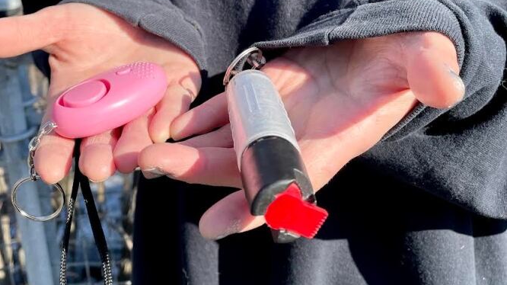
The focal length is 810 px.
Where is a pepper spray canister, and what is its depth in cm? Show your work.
Pixel: (271, 157)
Edges: (236, 59), (297, 238)
Size in pixels = √((297 − 236)² + (238 − 59)²) = 189 px
Physical size ≈ 10.0 cm
Distance from the camera = focal length × physical size / size in pixels = 810 × 10.0 / 189 = 42.9 cm
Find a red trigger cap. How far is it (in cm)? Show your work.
Pixel: (294, 213)
Edges: (269, 205), (322, 223)
Size in pixels = √((322 − 269)² + (223 − 205)²) = 56 px
Physical size ≈ 2.9 cm
Distance from the camera = focal length × physical size / size in pixels = 810 × 2.9 / 56 = 41.9 cm
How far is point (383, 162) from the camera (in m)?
0.512
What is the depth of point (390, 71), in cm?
47.1
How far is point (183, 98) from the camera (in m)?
0.561
